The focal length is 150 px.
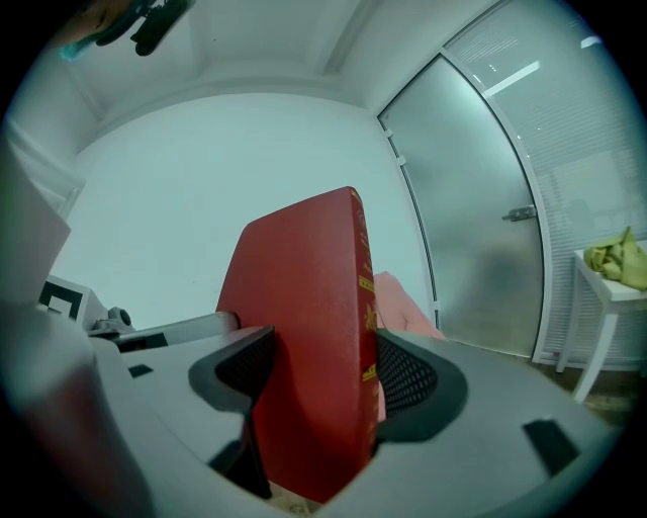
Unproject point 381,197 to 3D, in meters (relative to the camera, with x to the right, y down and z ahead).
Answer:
(0.447, -0.455, 1.121)

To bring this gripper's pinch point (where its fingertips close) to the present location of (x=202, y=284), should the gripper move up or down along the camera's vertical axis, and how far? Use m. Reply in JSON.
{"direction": "down", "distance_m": 0.100}

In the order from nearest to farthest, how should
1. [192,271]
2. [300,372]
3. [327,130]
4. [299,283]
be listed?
[300,372]
[299,283]
[192,271]
[327,130]

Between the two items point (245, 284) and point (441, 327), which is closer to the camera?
point (245, 284)

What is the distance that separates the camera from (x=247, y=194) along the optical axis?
791mm

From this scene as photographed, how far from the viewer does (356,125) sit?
1151mm

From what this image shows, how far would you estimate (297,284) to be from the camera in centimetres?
10.6

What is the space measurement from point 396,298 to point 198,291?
1.020m

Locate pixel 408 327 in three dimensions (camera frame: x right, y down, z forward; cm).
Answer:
(38.0, 32.6, 60.3)

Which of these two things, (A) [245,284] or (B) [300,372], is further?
(A) [245,284]

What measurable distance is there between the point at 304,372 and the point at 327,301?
46 millimetres

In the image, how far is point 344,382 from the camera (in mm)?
66

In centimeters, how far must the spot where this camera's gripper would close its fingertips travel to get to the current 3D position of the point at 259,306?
4.6

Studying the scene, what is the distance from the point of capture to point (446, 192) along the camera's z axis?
92.9cm

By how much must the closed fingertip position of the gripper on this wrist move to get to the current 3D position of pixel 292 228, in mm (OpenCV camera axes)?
(-21, -76, 22)

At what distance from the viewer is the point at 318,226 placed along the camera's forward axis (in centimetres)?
11.9

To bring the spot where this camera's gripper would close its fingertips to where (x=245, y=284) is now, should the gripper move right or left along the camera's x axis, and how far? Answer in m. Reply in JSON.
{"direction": "left", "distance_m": 0.063}

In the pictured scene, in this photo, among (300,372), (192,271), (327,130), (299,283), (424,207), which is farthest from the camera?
(424,207)

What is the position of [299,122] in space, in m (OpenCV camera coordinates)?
(-0.196, -1.031, 0.958)

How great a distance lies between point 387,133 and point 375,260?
4.234 ft

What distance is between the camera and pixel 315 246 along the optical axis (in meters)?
0.113

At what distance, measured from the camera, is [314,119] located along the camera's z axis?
3.309 ft

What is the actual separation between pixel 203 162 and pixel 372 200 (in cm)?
118.0

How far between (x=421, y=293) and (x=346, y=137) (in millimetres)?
1474

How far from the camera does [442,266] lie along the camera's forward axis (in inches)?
43.12

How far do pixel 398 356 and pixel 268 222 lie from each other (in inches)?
5.82

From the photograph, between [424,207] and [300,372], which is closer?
[300,372]
